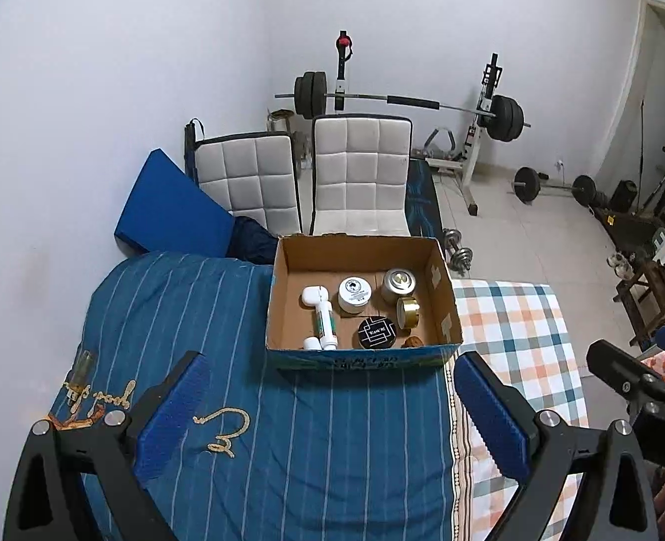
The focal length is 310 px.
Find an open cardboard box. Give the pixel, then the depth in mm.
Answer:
(443, 293), 572 mm

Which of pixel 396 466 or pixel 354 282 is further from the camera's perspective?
pixel 354 282

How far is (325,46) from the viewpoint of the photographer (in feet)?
5.170

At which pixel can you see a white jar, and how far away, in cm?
[355,293], 60.5 cm

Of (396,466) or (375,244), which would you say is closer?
(396,466)

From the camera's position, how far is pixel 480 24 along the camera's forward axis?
1.320 metres

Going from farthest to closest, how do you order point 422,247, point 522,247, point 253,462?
point 522,247 > point 422,247 > point 253,462

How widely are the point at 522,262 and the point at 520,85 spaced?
4.255ft

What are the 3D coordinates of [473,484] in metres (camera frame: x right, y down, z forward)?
(0.243, 0.369, 0.389)

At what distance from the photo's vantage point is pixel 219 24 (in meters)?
0.886

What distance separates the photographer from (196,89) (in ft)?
2.906

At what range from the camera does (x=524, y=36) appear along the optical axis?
129.8cm

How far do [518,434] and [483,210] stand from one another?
2.193 metres

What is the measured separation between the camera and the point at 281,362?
50.3 centimetres

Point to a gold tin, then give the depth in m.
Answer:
[407, 313], 0.549 m

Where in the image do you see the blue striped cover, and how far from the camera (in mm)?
[179,304], 599 mm

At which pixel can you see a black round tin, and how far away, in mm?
(374, 332), 559 mm

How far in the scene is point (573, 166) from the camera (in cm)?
201.4

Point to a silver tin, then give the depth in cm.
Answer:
(397, 283), 59.8 cm

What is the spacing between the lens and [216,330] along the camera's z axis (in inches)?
22.72

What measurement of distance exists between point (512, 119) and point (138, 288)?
200.8cm

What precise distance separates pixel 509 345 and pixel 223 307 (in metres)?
0.613

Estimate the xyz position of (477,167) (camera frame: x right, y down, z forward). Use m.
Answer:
(1.192, -0.836, 2.207)
